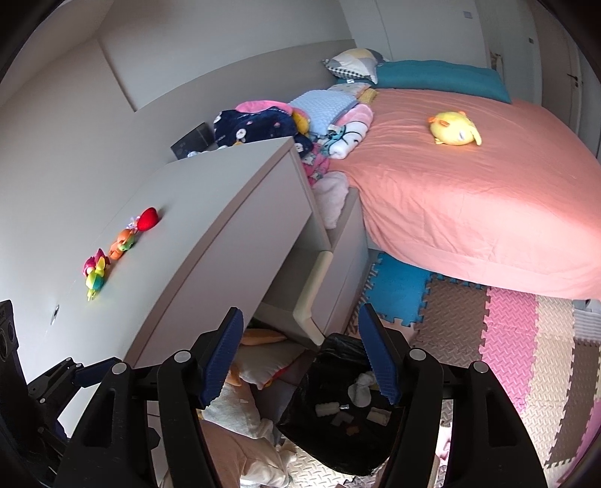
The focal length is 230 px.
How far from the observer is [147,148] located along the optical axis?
1.801 feet

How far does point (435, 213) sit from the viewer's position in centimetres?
64.3

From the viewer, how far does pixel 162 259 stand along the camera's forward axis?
0.865ft

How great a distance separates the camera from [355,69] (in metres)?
1.258

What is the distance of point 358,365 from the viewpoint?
2.205ft

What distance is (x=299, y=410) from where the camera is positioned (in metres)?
0.578

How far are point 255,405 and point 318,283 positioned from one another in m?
0.611

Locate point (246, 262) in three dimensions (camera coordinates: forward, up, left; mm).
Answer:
(342, -15, 81)

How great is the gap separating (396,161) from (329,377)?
0.765 meters

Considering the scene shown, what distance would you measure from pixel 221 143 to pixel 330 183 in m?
0.395

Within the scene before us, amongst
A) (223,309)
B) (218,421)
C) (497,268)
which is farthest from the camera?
(497,268)

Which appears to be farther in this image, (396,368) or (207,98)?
(207,98)

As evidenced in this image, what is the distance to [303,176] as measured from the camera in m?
0.435

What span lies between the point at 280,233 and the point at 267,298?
0.760 ft

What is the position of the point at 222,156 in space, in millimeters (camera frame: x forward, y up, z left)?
(429, 199, 160)

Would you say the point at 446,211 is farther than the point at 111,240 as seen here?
Yes

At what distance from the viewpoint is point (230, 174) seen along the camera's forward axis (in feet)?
1.152

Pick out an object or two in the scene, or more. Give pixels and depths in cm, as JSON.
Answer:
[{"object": "bin", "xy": [338, 348], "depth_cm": 65.3}]
